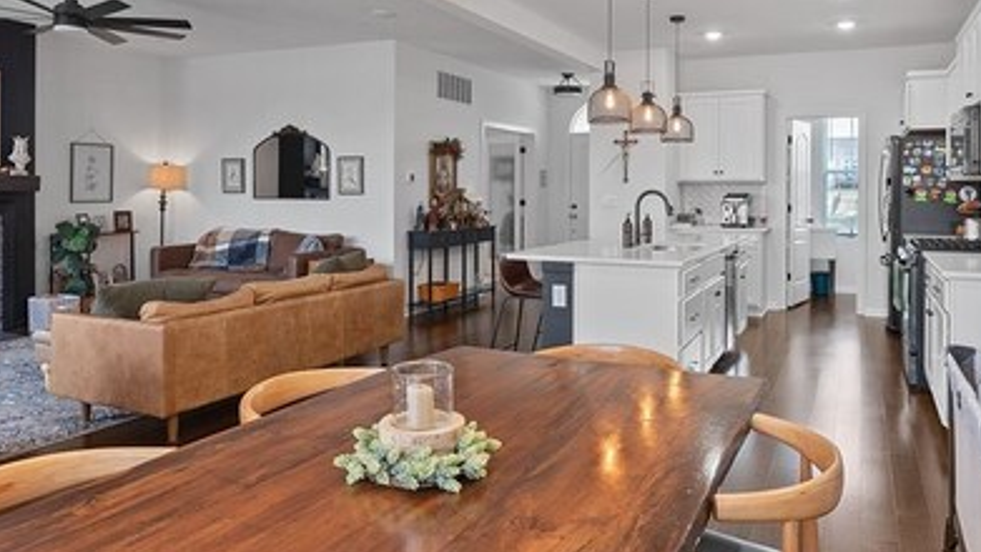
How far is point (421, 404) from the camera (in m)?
1.510
